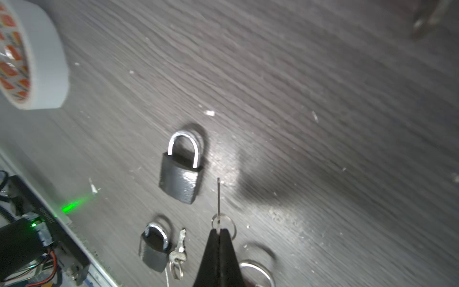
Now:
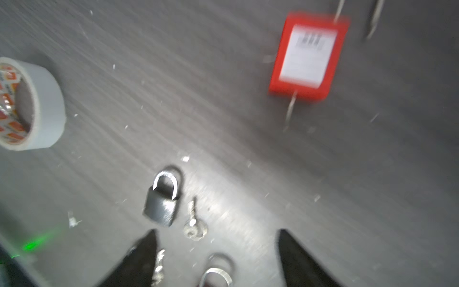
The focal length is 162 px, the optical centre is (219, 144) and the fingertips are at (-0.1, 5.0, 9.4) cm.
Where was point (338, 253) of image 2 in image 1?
out of view
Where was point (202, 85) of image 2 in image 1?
out of view
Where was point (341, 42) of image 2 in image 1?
out of view
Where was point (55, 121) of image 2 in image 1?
[57, 75]
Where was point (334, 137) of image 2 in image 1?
out of view
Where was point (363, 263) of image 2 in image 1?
out of view
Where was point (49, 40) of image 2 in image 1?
out of view
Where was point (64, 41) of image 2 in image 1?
out of view
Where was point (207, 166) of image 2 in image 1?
[241, 123]
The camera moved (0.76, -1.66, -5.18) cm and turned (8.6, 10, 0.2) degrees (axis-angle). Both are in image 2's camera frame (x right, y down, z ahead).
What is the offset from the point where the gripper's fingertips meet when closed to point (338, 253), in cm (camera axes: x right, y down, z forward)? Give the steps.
In image 1: out of view, so can't triangulate
Depth ≈ 13.6 cm
Right of the camera ≈ 10.1 cm
Down from the camera ≈ 8.6 cm
From the fingertips = (right, down, depth) - fingertips = (10.1, 8.6, 13.6) - (-0.1, 5.0, 9.4) = (10.2, 3.6, 4.2) cm
Between the fingers? no
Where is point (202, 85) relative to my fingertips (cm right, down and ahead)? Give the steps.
In image 1: out of view, so can't triangulate
Depth ≈ 14.6 cm
Right of the camera ≈ -1.6 cm
Down from the camera ≈ -5.0 cm
From the fingertips = (right, down, depth) - fingertips = (-1.6, -5.0, 14.6) - (-0.1, 5.0, 9.4) = (-1.5, -10.0, 5.2) cm
Between the fingers? no
